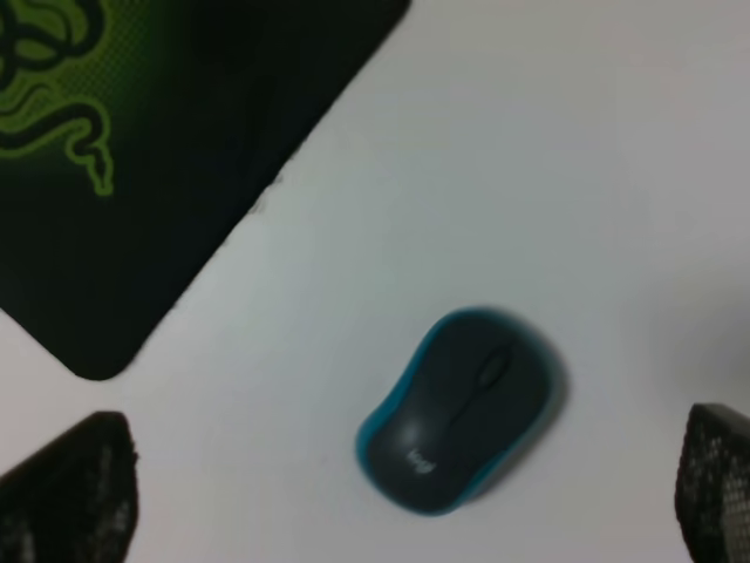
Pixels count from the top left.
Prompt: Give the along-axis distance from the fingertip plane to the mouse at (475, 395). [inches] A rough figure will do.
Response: Close to 6 in.

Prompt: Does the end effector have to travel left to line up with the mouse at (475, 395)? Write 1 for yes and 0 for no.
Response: 0

